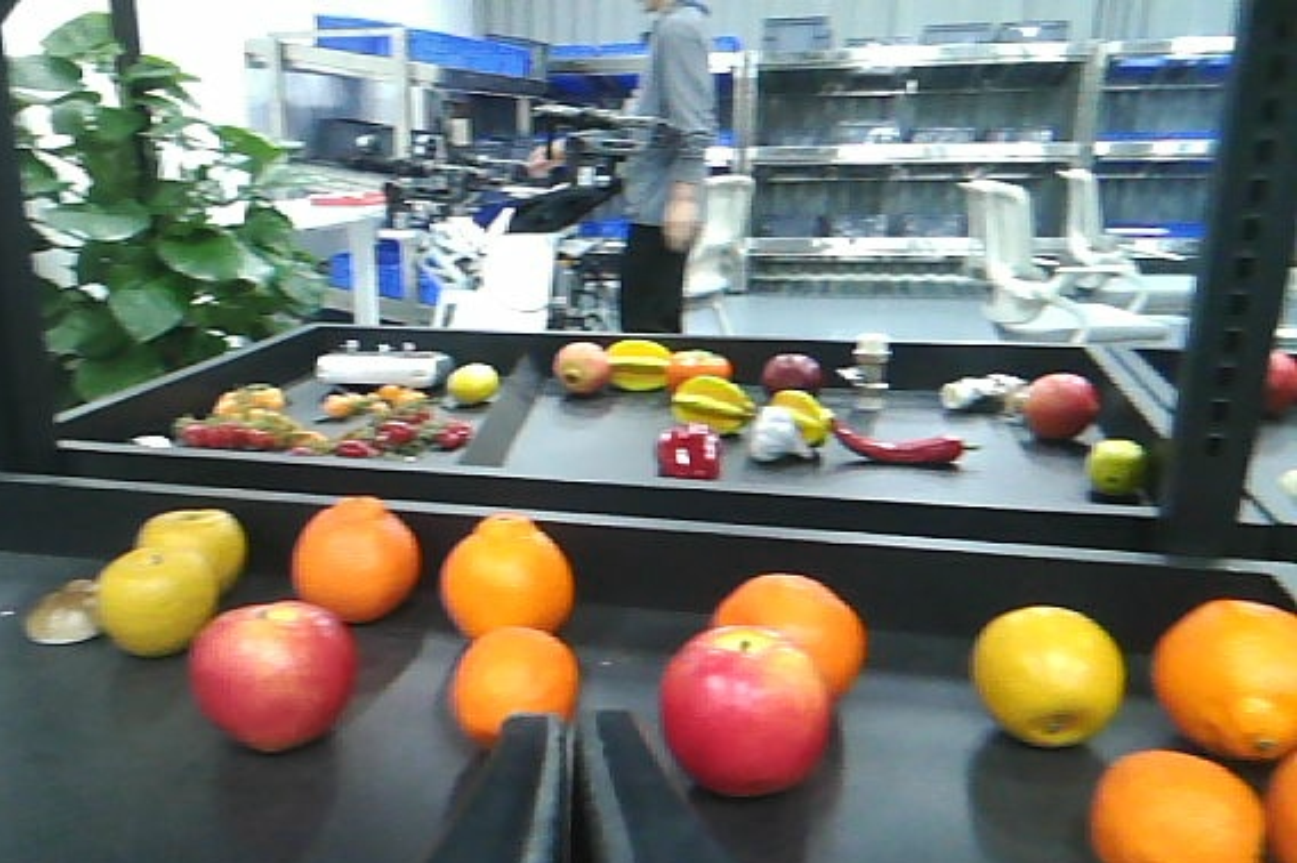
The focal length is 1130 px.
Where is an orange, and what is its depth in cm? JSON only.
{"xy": [1177, 823], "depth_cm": 53.0}
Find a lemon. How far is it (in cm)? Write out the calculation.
Location: (1046, 663)
Edges: (998, 722), (1096, 623)
Size in pixels = √((1096 − 998)² + (722 − 623)²) = 139 px
Real size ≈ 8.3 cm
Distance = focal length × real size / size in pixels = 1130 × 8.3 / 139 = 67.5 cm
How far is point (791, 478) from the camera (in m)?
1.228
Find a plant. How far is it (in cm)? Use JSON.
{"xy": [167, 256], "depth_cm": 235.5}
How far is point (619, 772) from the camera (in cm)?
10.1
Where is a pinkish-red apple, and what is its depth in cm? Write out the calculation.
Location: (275, 667)
Edges: (193, 688), (354, 665)
Size in pixels = √((354 − 193)² + (688 − 665)²) = 163 px
Real size ≈ 9.5 cm
Distance = focal length × real size / size in pixels = 1130 × 9.5 / 163 = 65.9 cm
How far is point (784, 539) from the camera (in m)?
0.864
